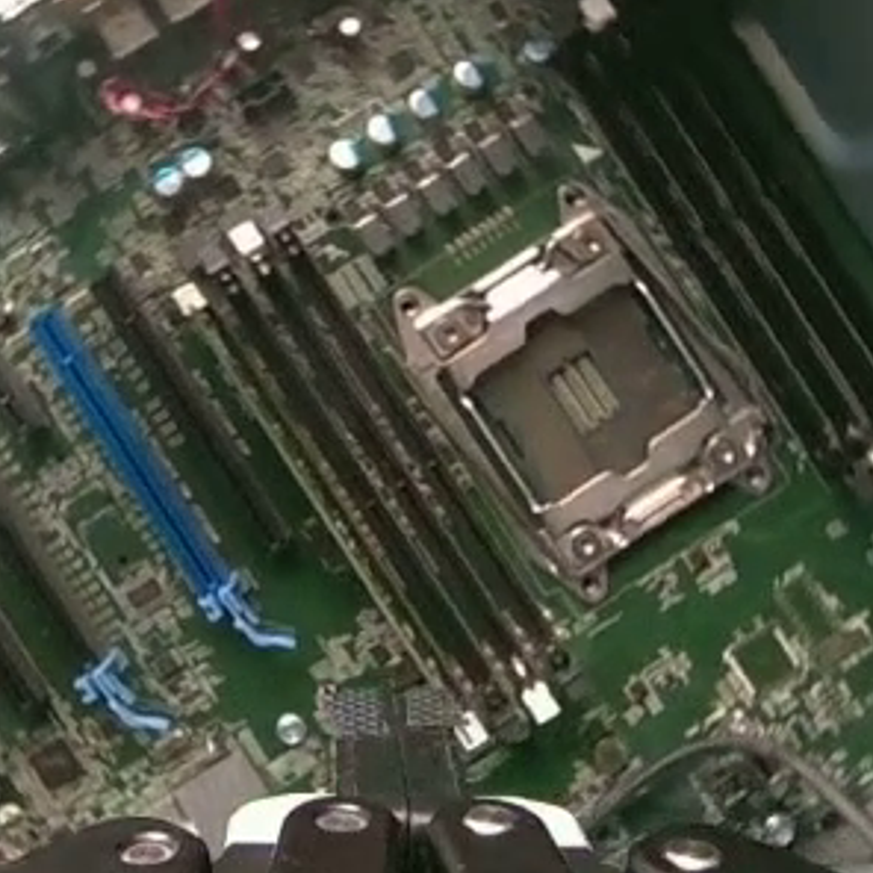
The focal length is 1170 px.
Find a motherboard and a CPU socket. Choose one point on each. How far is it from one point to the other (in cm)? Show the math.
Motherboard: pixel (458, 349), depth ~ 32.5 cm
CPU socket: pixel (576, 370), depth ~ 32.9 cm
Offset across the image ~ 3.4 cm
Depth offset = 32.9 - 32.5 = 0.4 cm
Distance = sqrt(offset across the image**2 + depth offset**2) = sqrt(3.4**2 + 0.4**2) = 3.4 cm
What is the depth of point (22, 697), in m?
0.319
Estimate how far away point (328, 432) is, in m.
0.327
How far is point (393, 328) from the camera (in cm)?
33.1
